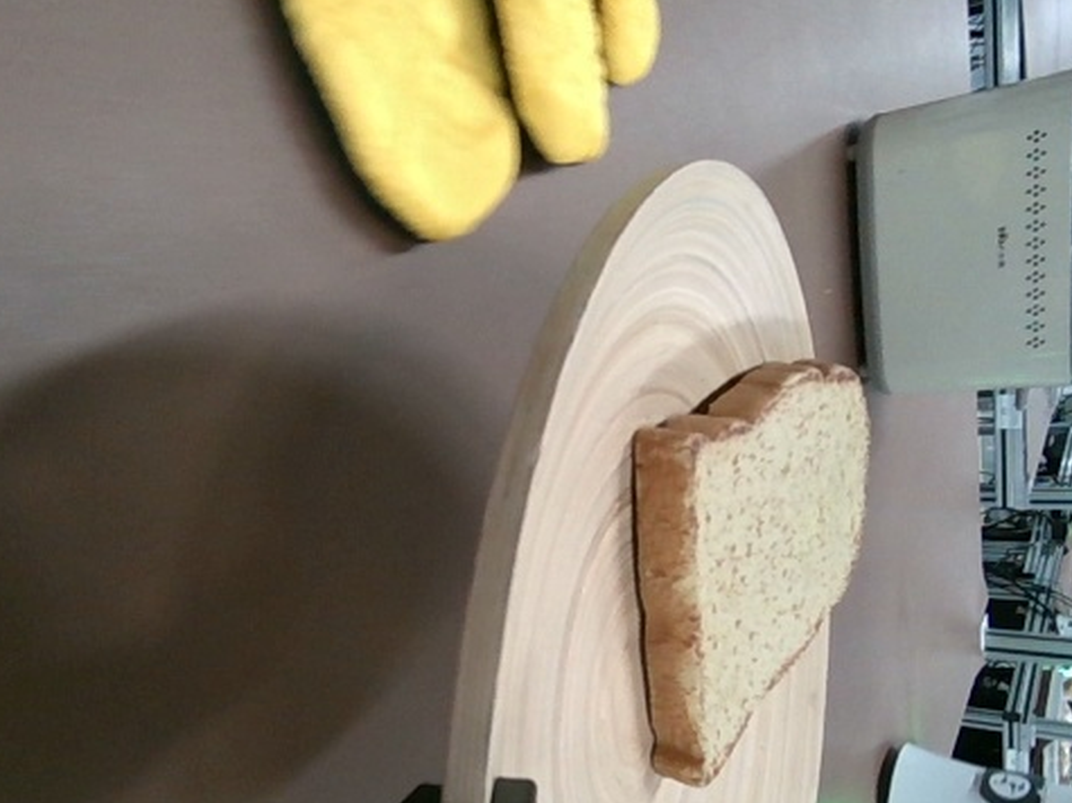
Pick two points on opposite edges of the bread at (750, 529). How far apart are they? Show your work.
Real span ≈ 10.4 cm
Edges: (750, 371), (750, 716)
Span in the image = 716 − 371 = 345 px
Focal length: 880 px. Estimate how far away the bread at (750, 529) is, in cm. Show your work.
Distance = focal length × real span / span in the image = 880 × 10.4 / 345 = 26.5 cm
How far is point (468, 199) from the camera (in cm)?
31.5
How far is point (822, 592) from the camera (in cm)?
30.1
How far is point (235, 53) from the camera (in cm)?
25.7
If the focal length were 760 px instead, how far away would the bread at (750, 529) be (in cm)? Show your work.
Distance = focal length × real span / span in the image = 760 × 10.4 / 345 = 22.9 cm
